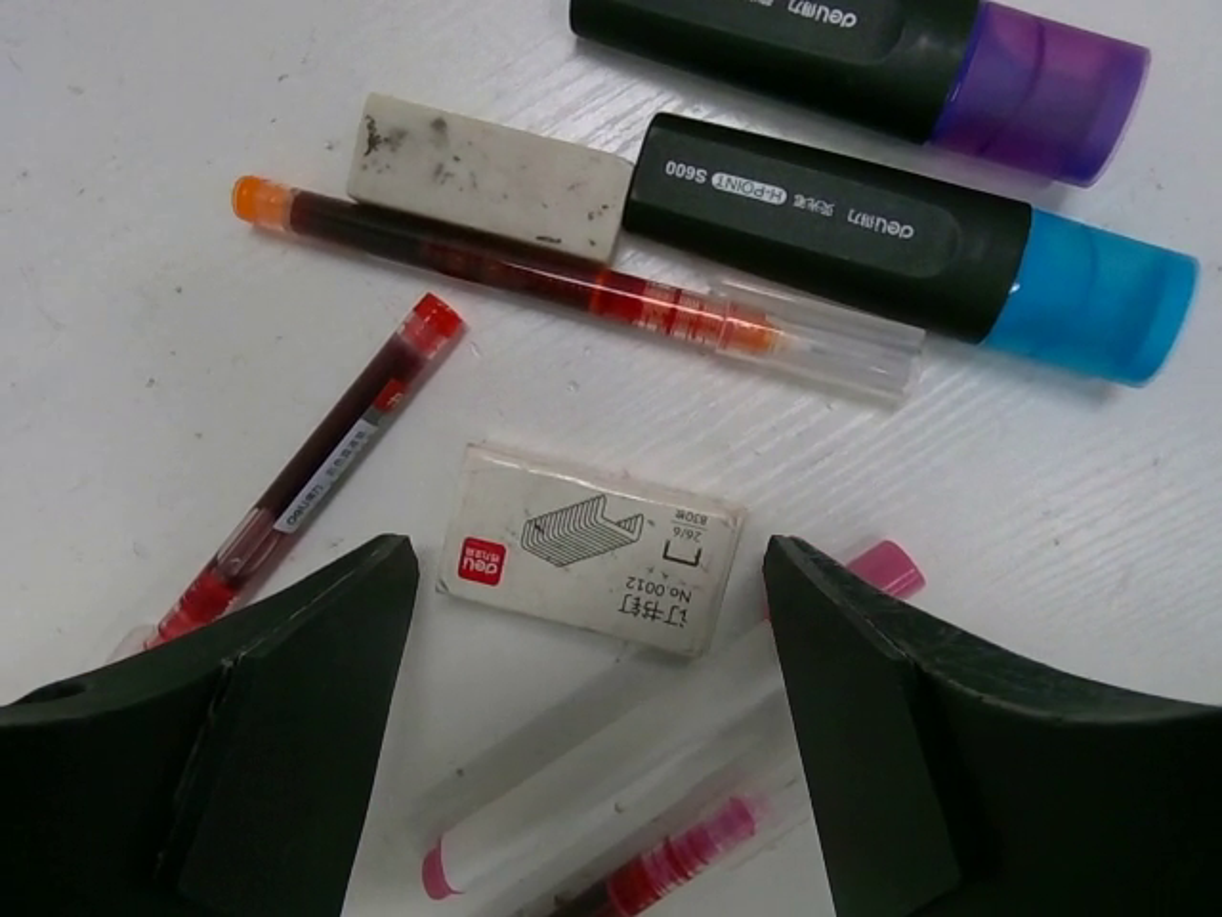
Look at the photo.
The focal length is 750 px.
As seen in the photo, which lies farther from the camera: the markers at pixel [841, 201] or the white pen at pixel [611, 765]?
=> the white pen
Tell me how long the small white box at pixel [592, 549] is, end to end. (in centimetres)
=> 5.7 cm
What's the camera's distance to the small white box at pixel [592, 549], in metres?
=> 0.156 m
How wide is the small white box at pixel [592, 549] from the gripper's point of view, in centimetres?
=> 3.1 cm
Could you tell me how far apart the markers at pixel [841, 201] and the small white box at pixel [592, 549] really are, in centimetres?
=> 8.3 cm
